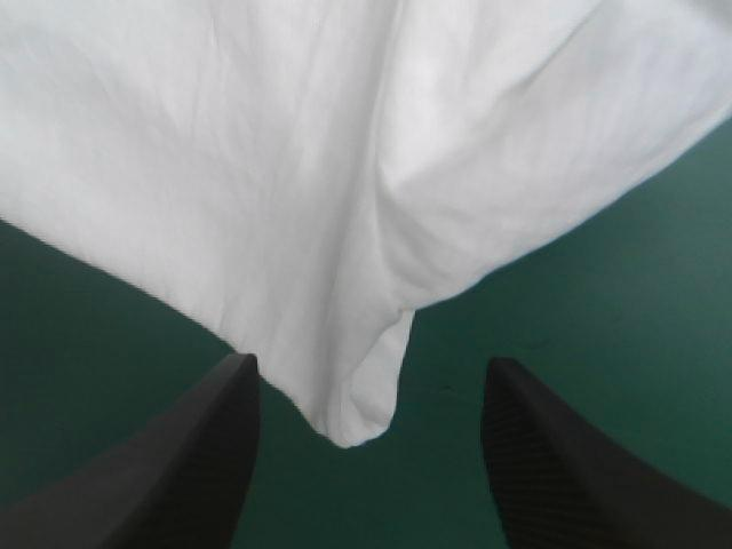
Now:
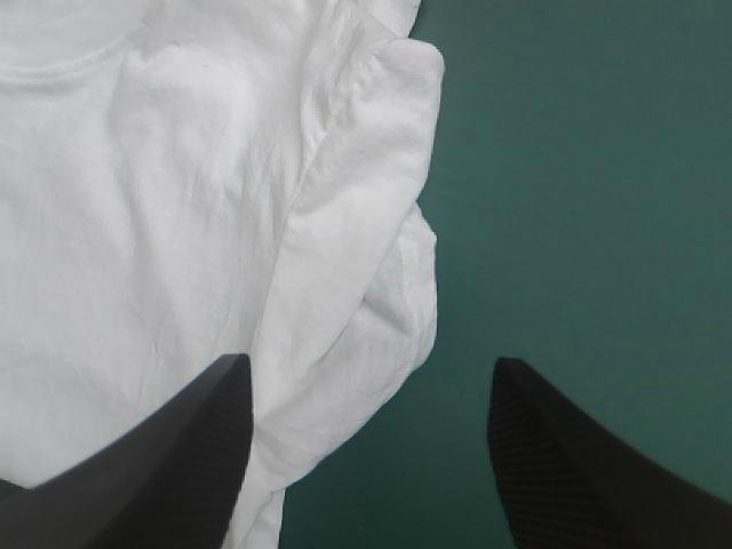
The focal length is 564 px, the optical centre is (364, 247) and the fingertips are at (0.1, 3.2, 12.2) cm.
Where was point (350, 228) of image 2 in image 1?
out of view
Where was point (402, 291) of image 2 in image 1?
out of view
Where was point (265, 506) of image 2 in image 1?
[390, 326]
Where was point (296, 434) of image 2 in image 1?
[459, 220]
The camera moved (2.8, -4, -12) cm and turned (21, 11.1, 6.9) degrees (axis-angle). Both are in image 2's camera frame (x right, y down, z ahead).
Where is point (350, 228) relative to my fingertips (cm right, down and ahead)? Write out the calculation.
In image 1: out of view, so can't triangulate
Depth by eye ≈ 25.2 cm
Right of the camera = (x - centre x) · depth / focal length = (350 - 364) · 25.2 / 564 = -0.6 cm
Down from the camera = (y - centre y) · depth / focal length = (228 - 247) · 25.2 / 564 = -0.8 cm
From the fingertips = (right, down, depth) - fingertips = (-0.6, -0.8, 25.2) - (0.1, 3.2, 12.2) = (-0.7, -4.0, 13.0) cm
Between the fingers? no
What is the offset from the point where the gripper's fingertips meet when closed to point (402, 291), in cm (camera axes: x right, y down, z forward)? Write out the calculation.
In image 1: out of view, so can't triangulate
Depth by eye ≈ 25.2 cm
Right of the camera = (x - centre x) · depth / focal length = (402 - 364) · 25.2 / 564 = 1.7 cm
Down from the camera = (y - centre y) · depth / focal length = (291 - 247) · 25.2 / 564 = 2.0 cm
From the fingertips = (right, down, depth) - fingertips = (1.7, 2.0, 25.2) - (0.1, 3.2, 12.2) = (1.6, -1.2, 13.0) cm
Between the fingers? no
